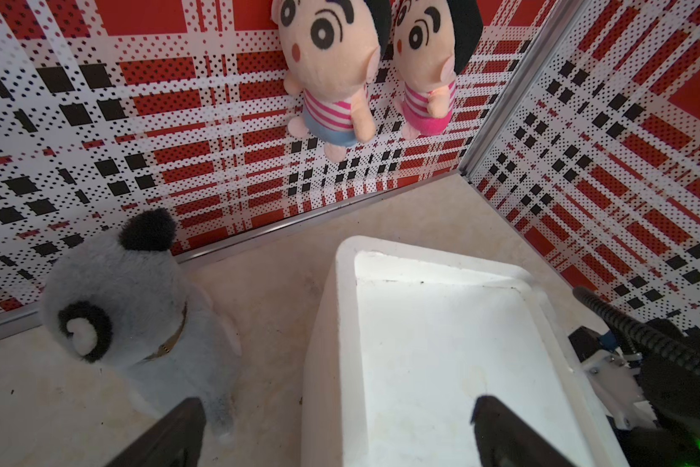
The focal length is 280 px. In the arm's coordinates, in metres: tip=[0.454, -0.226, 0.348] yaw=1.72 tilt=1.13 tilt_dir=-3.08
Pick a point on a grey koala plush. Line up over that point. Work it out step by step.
Grey koala plush: at (124, 313)
Spot straight below the gripper: (292, 464)
Gap right in the picture ≈ -0.153 m
Gap up in the picture ≈ 0.085 m
Picture right, in the arm's axes = (cos(yaw), sin(yaw)) = (cos(1.72), sin(1.72)) = (-0.149, 0.989)
Picture up, in the arm's axes = (-sin(yaw), cos(yaw)) = (-0.989, -0.149)
Move = gap right · picture right + gap up · picture up = -0.153 · (-0.149, 0.989) + 0.085 · (-0.989, -0.149) = (-0.061, -0.164) m
New position = tip + move = (0.454, -0.226) + (-0.061, -0.164) = (0.393, -0.390) m
Length of the move = √((-0.061)² + (-0.164)²) = 0.175 m
Lined up to begin with (within 0.02 m)? 0.175 ≥ 0.02, so no
